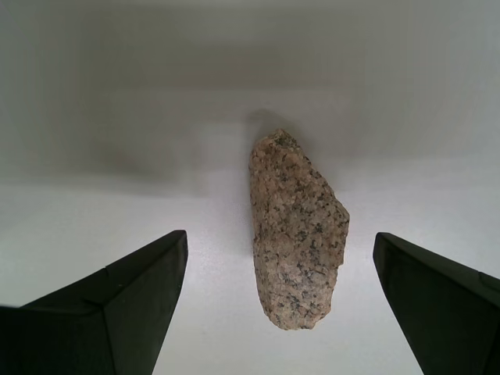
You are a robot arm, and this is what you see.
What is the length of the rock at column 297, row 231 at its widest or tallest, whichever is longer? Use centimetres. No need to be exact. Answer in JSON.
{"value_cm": 7}
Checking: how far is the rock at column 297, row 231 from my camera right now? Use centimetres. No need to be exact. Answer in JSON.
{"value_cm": 11}
